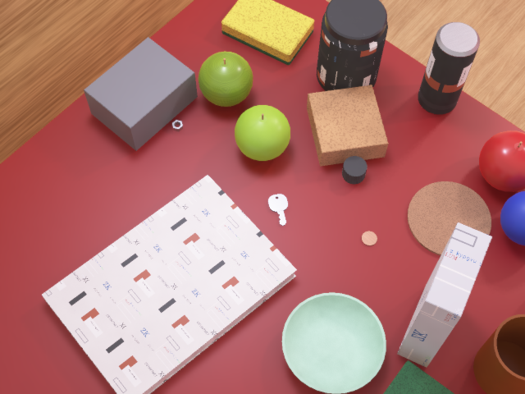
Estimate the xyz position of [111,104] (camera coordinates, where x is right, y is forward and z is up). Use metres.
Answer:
(-0.191, 1.020, 0.117)

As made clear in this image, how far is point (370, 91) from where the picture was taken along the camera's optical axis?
105.8 cm

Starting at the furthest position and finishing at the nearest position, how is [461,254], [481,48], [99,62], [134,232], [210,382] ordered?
[481,48] → [99,62] → [134,232] → [210,382] → [461,254]

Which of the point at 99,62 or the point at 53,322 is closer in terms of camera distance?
the point at 53,322

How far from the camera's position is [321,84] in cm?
109.0

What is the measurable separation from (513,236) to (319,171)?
253mm

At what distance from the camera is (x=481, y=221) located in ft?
3.301

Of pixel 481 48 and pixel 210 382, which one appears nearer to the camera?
pixel 210 382

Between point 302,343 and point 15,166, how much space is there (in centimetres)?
43.4

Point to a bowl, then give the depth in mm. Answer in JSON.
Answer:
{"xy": [334, 343], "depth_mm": 933}

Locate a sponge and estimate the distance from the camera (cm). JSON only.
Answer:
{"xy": [268, 28], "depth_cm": 111.7}

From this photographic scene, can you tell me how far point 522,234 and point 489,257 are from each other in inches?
2.18

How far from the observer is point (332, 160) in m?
1.037

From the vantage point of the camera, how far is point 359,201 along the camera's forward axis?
102.2 centimetres

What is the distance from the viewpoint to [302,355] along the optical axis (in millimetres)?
924

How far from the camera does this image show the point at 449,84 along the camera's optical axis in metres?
1.016

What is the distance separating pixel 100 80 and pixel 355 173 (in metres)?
0.347

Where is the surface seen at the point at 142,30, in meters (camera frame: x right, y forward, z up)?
(-0.201, 1.353, 0.278)

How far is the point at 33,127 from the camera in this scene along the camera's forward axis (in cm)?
127.7
